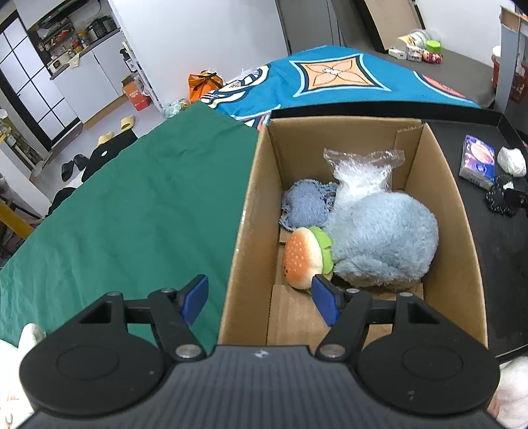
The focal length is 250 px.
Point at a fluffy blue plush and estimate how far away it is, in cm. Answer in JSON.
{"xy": [383, 236], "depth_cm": 14.2}
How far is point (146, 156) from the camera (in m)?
0.429
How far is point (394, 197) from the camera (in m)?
0.152
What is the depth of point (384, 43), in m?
0.511
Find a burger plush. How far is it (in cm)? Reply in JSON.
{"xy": [307, 249], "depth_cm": 18.3}
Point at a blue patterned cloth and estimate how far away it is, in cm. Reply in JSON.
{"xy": [321, 75], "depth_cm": 43.6}
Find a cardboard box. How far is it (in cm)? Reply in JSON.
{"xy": [131, 88], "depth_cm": 152.9}
